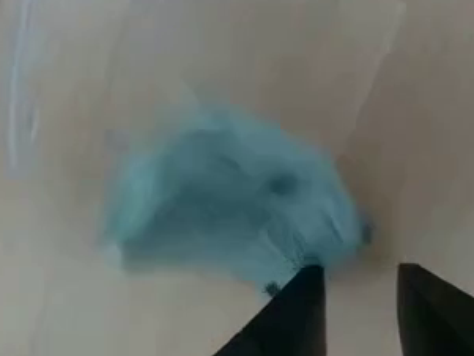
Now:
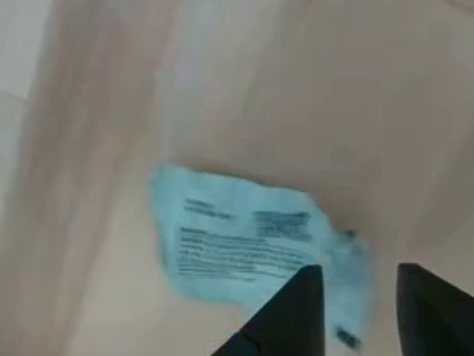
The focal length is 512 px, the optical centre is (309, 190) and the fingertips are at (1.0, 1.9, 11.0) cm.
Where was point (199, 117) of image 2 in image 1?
[50, 103]
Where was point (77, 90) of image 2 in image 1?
out of view
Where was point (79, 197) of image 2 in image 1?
out of view
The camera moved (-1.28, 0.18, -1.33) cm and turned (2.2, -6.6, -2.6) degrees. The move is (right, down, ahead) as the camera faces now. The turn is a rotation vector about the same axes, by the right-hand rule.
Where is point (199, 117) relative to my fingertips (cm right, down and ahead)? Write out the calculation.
In image 1: (50, 103)
Lens distortion: small
Corrected for the turn = (50, 103) rotated by (-2.2, 6.6, 2.6) degrees = (125, 117)
Disparity in x = 125 - 199 = -74 px
Pixels from centre = 125 - 309 = -184 px
Depth = (focal length * move right - pixels from centre * move ahead) / disparity = (512 * (-1.28) - (-184) * (-1.33)) / (-74) = (-655.36 - 244.72) / (-74) = -900.08 / (-74) = 12.2 cm
Right of the camera = (x - centre x) * depth / focal length = (199 - 309) * 12.2 / 512 = -2.6 cm
Down from the camera = (y - centre y) * depth / focal length = (117 - 190) * 12.2 / 512 = -1.7 cm
Offset = (right, down, depth) - fingertips = (-2.6, -1.7, 12.2) - (1.0, 1.9, 11.0) = (-3.6, -3.6, 1.2) cm
Would the fingertips close on that exact spot? no
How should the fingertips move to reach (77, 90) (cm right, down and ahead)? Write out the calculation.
In image 1: out of view, so can't triangulate
Depth by eye ≈ 11.5 cm
Right of the camera = (x - centre x) * depth / focal length = (77 - 309) * 11.5 / 512 = -5.2 cm
Down from the camera = (y - centre y) * depth / focal length = (90 - 190) * 11.5 / 512 = -2.2 cm
Offset = (right, down, depth) - fingertips = (-5.2, -2.2, 11.5) - (1.0, 1.9, 11.0) = (-6.2, -4.1, 0.5) cm
Would the fingertips close on that exact spot? no
